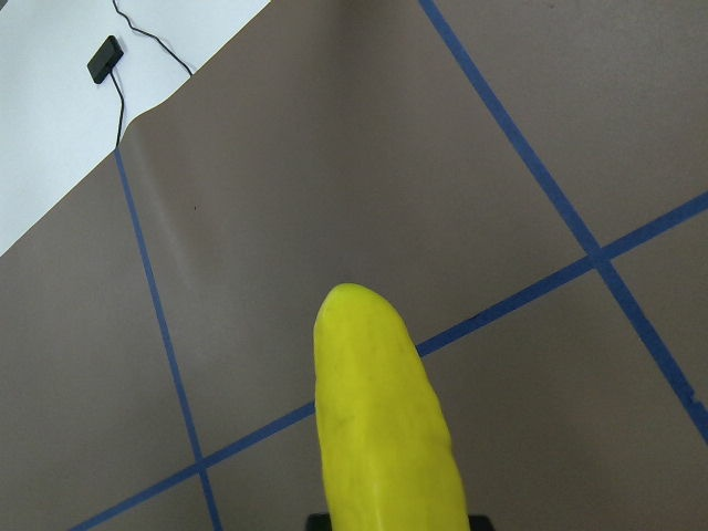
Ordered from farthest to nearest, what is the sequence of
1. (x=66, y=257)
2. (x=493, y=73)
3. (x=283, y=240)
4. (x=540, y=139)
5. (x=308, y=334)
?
(x=66, y=257) > (x=283, y=240) > (x=308, y=334) > (x=493, y=73) > (x=540, y=139)

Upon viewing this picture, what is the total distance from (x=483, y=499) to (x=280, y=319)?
0.790 feet

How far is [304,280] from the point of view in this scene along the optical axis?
1.613 feet

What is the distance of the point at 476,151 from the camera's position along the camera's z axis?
419 mm

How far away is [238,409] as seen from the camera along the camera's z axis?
20.13 inches

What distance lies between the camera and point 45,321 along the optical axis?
2.350ft

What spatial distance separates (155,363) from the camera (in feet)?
1.92

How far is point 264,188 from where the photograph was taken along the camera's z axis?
0.54 metres

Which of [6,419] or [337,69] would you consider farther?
[6,419]

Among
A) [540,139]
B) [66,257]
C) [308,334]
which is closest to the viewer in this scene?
[540,139]

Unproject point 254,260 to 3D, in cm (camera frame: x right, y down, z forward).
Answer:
(-10.3, -0.3, 52.8)

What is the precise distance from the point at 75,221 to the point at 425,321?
546 mm

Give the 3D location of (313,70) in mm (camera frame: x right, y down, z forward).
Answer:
(-42, -199, 524)

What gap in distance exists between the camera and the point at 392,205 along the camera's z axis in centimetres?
45.3

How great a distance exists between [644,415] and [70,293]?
2.245ft

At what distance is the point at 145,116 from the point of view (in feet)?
2.17

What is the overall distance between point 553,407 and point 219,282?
0.35 m

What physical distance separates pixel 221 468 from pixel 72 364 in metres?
0.29

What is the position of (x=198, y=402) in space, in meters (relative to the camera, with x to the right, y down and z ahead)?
(-0.165, 0.147, 0.541)

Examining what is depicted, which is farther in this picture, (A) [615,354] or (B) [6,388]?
(B) [6,388]

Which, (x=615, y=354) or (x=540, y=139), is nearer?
(x=615, y=354)

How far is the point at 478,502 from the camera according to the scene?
37.8cm

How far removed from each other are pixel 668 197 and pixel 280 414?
1.203ft
